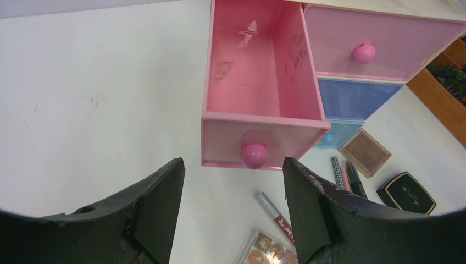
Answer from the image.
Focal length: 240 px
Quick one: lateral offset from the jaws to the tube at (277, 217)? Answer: Best guess: 0.059 m right.
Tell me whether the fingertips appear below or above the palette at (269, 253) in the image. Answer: In the image, the fingertips are above the palette at (269, 253).
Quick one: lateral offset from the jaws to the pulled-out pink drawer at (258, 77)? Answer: Best guess: 0.025 m right.
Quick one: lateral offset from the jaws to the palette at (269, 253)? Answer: Best guess: 0.045 m right.
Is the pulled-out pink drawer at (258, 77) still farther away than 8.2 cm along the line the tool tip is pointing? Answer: Yes.
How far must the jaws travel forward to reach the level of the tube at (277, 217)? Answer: Roughly 0.036 m ahead of the tips.
